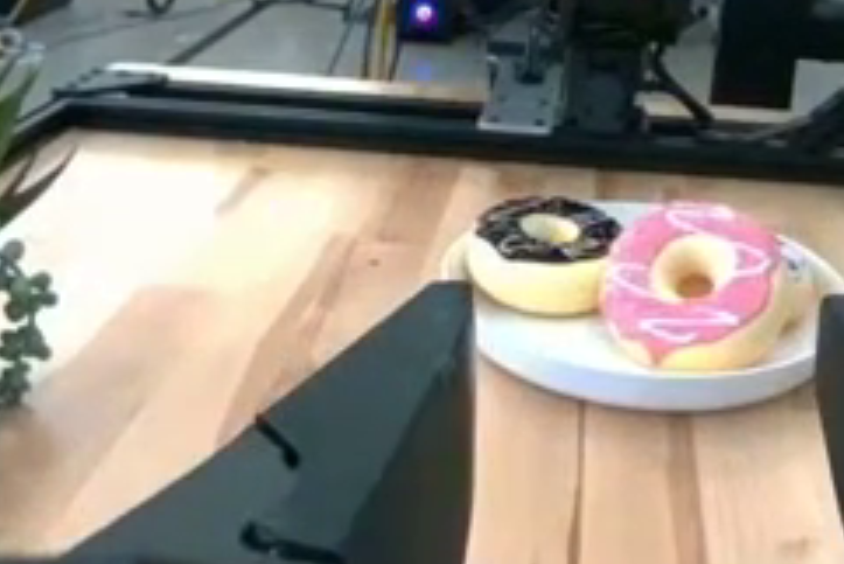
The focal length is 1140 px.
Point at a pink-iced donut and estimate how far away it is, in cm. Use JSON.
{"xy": [695, 303], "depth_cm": 51.6}
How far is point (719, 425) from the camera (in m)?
0.458
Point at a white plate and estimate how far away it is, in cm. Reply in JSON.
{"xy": [555, 352], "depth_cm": 48.2}
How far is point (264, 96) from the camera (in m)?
0.850
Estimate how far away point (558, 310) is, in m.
0.536
